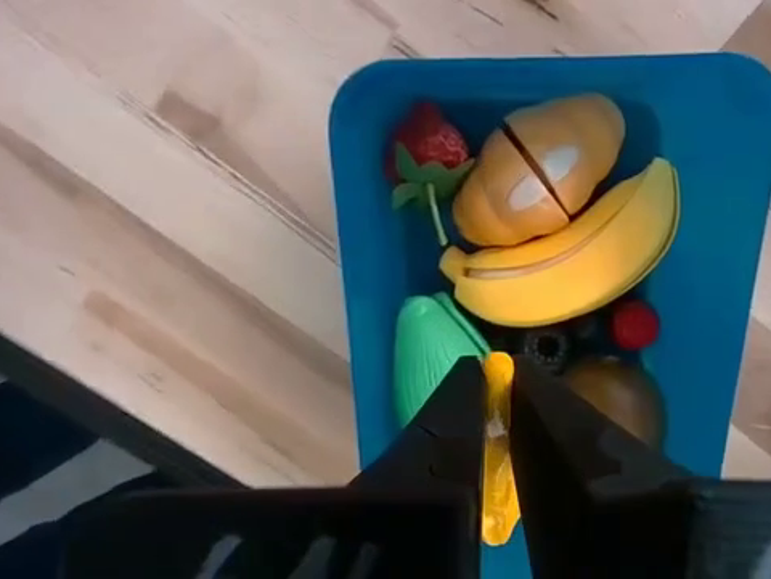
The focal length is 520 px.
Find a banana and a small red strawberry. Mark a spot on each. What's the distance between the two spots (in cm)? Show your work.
Banana: pixel (530, 283), depth ≈ 19.4 cm
Small red strawberry: pixel (428, 168), depth ≈ 18.3 cm
Difference across the image ≈ 5.6 cm
Depth difference = 19.4 − 18.3 = 1.1 cm
Straight-line distance = √(difference across the image² + depth difference²) = √(5.6² + 1.1²) = 5.7 cm
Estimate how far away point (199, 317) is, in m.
0.240
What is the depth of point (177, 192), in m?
0.221
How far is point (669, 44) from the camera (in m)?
0.196
